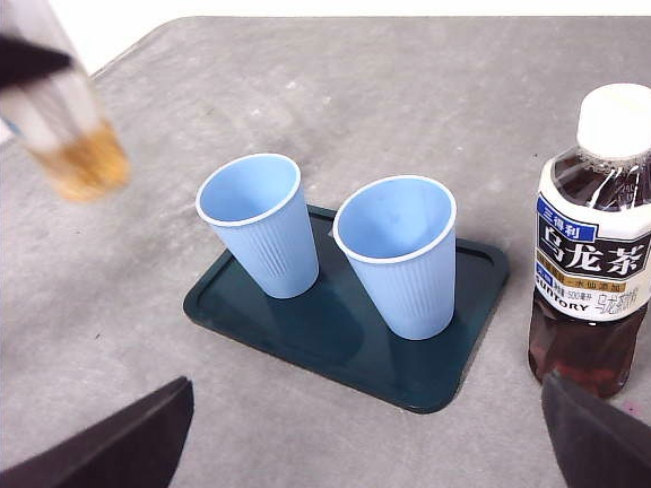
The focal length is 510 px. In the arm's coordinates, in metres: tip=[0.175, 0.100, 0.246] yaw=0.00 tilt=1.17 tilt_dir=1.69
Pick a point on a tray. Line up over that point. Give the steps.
Tray: pixel (329, 330)
Spot straight below the gripper: below the picture
Gap right in the picture ≈ -0.089 m
Gap up in the picture ≈ 0.195 m
Picture right, in the arm's axes = (cos(yaw), sin(yaw)) = (cos(0.00), sin(0.00)) = (1.000, 0.000)
Picture up, in the arm's axes = (-sin(yaw), cos(yaw)) = (0.000, 1.000)
Move = gap right × picture right + gap up × picture up = -0.089 × (1.000, 0.000) + 0.195 × (0.000, 1.000) = (-0.089, 0.195) m
Target = tip + move = (0.175, 0.100) + (-0.089, 0.195) = (0.086, 0.295) m
Length of the move = √((-0.089)² + 0.195²) = 0.214 m
Lined up to begin with (within 0.02 m)? 0.214 ≥ 0.02, so no
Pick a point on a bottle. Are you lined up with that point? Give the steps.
Bottle: pixel (608, 202)
Spot straight below the gripper: below the picture
Gap right in the picture ≈ 0.092 m
Gap up in the picture ≈ 0.109 m
Picture right, in the arm's axes = (cos(yaw), sin(yaw)) = (cos(0.00), sin(0.00)) = (1.000, 0.000)
Picture up, in the arm's axes = (-sin(yaw), cos(yaw)) = (0.000, 1.000)
Move = gap right × picture right + gap up × picture up = 0.092 × (1.000, 0.000) + 0.109 × (0.000, 1.000) = (0.092, 0.109) m
Target = tip + move = (0.175, 0.100) + (0.092, 0.109) = (0.267, 0.209) m
Length of the move = √(0.092² + 0.109²) = 0.143 m
Lined up (within 0.02 m)? 0.143 ≥ 0.02, so no
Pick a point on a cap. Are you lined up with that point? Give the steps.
Cap: pixel (621, 113)
Spot straight below the gripper: below the picture
Gap right in the picture ≈ 0.099 m
Gap up in the picture ≈ 0.124 m
Picture right, in the arm's axes = (cos(yaw), sin(yaw)) = (cos(0.00), sin(0.00)) = (1.000, 0.000)
Picture up, in the arm's axes = (-sin(yaw), cos(yaw)) = (0.000, 1.000)
Move = gap right × picture right + gap up × picture up = 0.099 × (1.000, 0.000) + 0.124 × (0.000, 1.000) = (0.099, 0.124) m
Target = tip + move = (0.175, 0.100) + (0.099, 0.124) = (0.274, 0.224) m
Length of the move = √(0.099² + 0.124²) = 0.159 m
Lined up (within 0.02 m)? 0.159 ≥ 0.02, so no
